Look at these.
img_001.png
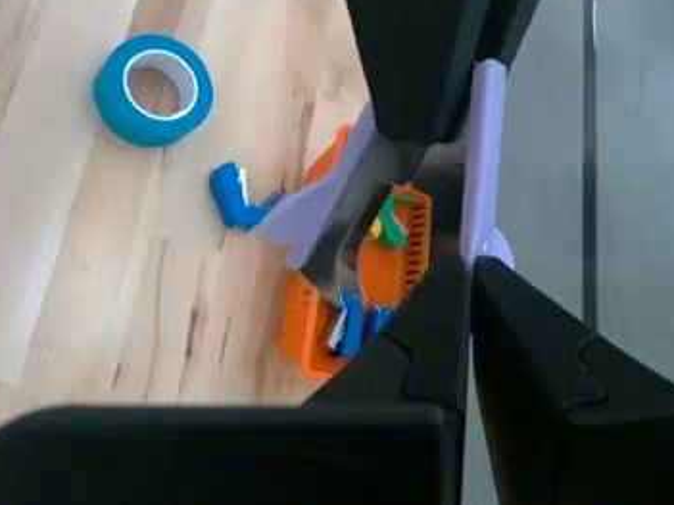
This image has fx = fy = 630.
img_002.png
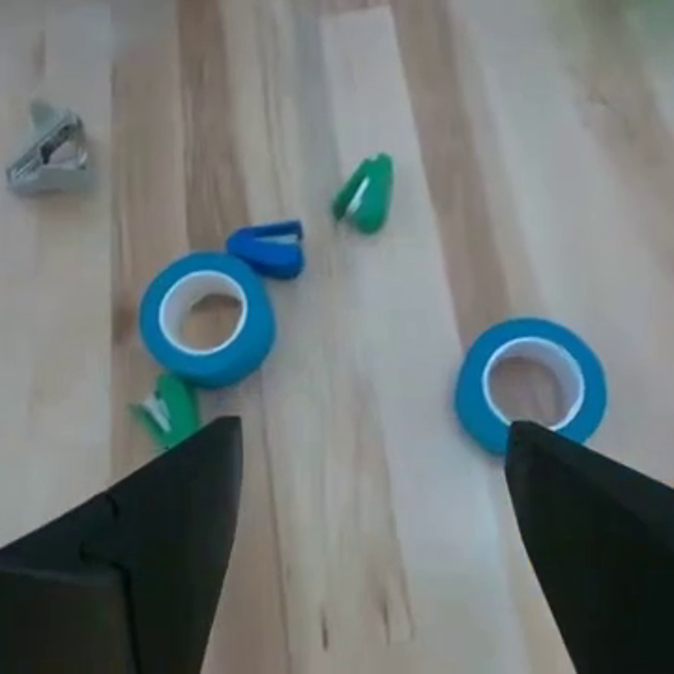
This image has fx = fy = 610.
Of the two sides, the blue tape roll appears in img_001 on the left.
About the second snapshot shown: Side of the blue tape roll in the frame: left.
